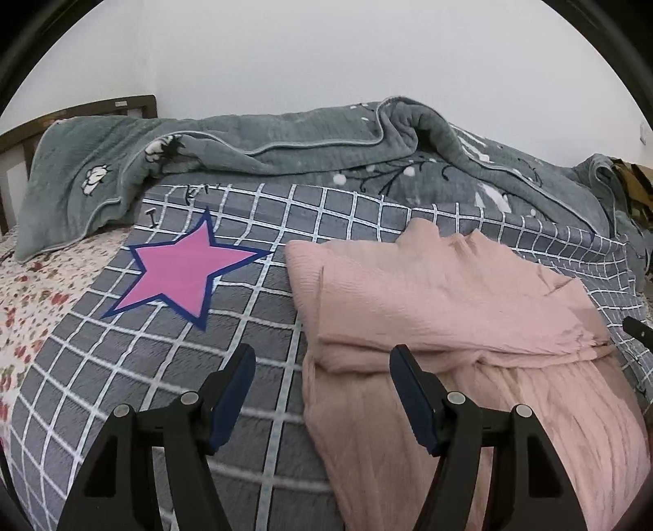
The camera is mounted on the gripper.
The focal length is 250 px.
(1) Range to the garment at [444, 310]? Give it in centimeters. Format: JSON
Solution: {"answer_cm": 17.6}
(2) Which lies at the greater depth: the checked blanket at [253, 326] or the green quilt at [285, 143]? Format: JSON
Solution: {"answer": "green quilt"}
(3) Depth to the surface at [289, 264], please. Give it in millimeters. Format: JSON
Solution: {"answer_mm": 219}
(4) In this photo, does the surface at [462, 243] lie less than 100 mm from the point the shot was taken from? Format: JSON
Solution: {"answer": false}
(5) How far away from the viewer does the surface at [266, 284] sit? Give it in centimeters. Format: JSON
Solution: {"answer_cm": 22.7}
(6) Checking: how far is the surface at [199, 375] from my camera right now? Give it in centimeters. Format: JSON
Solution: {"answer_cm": 14.1}
